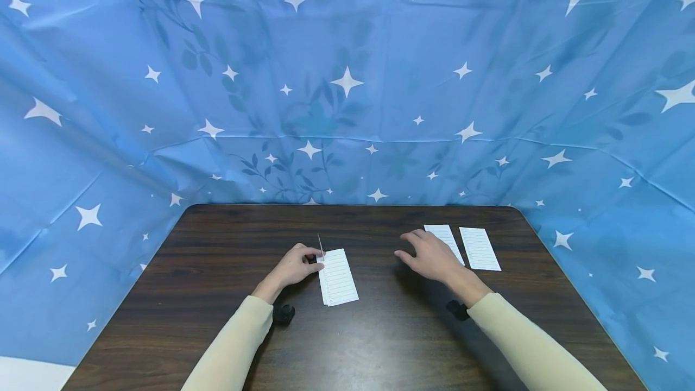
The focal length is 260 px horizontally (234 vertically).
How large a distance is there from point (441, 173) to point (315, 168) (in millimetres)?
340

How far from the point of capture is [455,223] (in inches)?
28.28

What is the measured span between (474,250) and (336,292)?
368mm

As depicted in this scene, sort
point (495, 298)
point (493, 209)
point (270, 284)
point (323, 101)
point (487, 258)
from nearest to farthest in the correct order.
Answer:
point (495, 298), point (270, 284), point (323, 101), point (487, 258), point (493, 209)

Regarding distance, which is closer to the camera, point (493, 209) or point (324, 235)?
point (324, 235)

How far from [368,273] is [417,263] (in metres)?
0.143

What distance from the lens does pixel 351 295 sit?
0.563m

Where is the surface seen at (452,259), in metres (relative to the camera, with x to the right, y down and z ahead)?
(0.207, 0.135, 0.484)

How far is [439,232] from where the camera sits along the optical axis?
0.693 metres

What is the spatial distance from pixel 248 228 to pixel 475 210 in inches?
26.22

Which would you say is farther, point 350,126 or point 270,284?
point 350,126

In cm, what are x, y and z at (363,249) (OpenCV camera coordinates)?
(5.1, 15.2, 64.8)

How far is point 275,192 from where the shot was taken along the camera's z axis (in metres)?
0.789

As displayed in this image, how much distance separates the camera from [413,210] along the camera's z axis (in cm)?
77.3

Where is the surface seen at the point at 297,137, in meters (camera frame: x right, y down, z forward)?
(-0.113, -0.159, 0.632)

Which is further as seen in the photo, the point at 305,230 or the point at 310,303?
the point at 305,230

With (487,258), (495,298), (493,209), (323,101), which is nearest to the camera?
(495,298)

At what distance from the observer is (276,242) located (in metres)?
0.678

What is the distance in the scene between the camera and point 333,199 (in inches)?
30.82

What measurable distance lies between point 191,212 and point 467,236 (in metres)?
0.797

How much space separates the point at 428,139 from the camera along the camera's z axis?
599 mm

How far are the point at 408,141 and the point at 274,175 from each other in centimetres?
38.4

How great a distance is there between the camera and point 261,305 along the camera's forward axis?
0.458 metres
